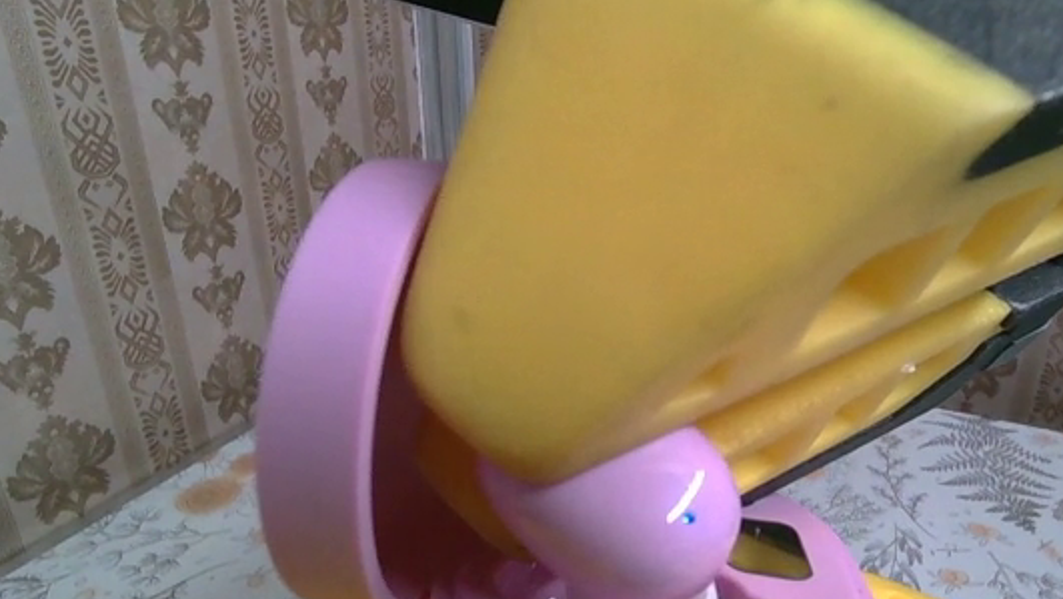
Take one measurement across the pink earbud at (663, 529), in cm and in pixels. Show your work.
Real size ≈ 1.5 cm
Edges: (531, 552), (740, 516)
Size in the image = √((740 - 531)² + (552 - 516)²) = 212 px
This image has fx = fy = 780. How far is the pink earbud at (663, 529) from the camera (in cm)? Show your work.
Distance from the camera = focal length · real size / size in the image = 780 · 1.5 / 212 = 5.5 cm
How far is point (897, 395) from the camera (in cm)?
9.0
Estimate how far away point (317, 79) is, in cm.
65.2
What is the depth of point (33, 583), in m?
0.437
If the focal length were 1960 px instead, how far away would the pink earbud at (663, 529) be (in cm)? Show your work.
Distance from the camera = focal length · real size / size in the image = 1960 · 1.5 / 212 = 13.9 cm
